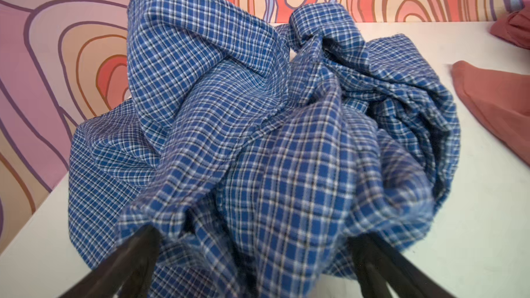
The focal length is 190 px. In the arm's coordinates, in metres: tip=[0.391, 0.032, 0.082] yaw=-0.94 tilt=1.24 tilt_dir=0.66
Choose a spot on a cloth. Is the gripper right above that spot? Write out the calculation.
Cloth: at (476, 89)
Going straight down, the gripper lands at: (258, 265)
Gap right in the image ~ 0.252 m
Gap up in the image ~ 0.144 m
Image right, in the arm's axes = (cos(yaw), sin(yaw)) = (cos(-0.94), sin(-0.94)) = (0.590, -0.808)
Image up, in the arm's axes = (-sin(yaw), cos(yaw)) = (0.808, 0.590)
Move = gap right * image right + gap up * image up = 0.252 * (0.590, -0.808) + 0.144 * (0.808, 0.590) = (0.265, -0.119) m
Target = tip + move = (0.391, 0.032) + (0.265, -0.119) = (0.656, -0.087) m
Length of the move = sqrt(0.265**2 + (-0.119)**2) = 0.290 m
Lined up (within 0.02 m)? 0.290 >= 0.02, so no
